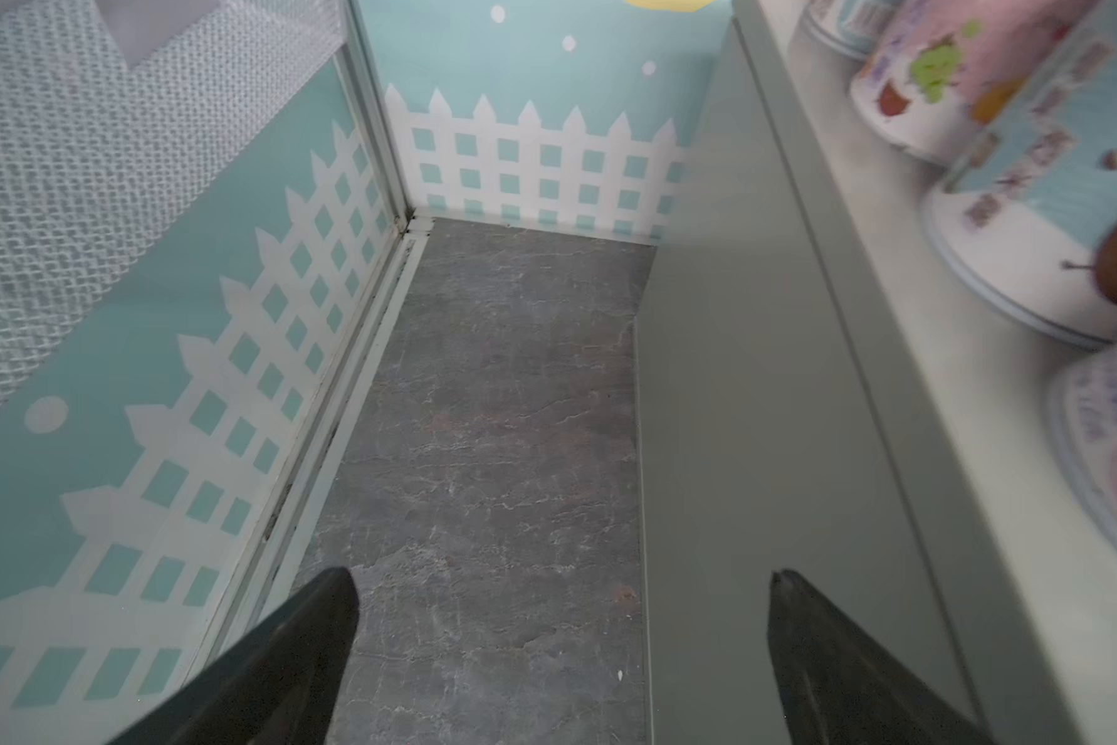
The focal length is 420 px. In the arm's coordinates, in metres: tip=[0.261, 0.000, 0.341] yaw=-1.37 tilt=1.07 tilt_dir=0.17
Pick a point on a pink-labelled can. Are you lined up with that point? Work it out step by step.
Pink-labelled can: pixel (961, 46)
Spot straight below the gripper: (533, 649)
Error right in the picture ≈ 0.133 m
Error up in the picture ≈ 0.145 m
Picture right, in the arm's axes = (cos(yaw), sin(yaw)) = (cos(-1.37), sin(-1.37)) = (0.199, -0.980)
Picture up, in the arm's axes = (-sin(yaw), cos(yaw)) = (0.980, 0.199)
Move = error right × picture right + error up × picture up = 0.133 × (0.199, -0.980) + 0.145 × (0.980, 0.199) = (0.169, -0.101) m
New position = tip + move = (0.261, 0.000) + (0.169, -0.101) = (0.430, -0.101) m
Length of the move = √(0.169² + (-0.101)²) = 0.197 m
Lined up (within 0.02 m)? 0.197 ≥ 0.02, so no
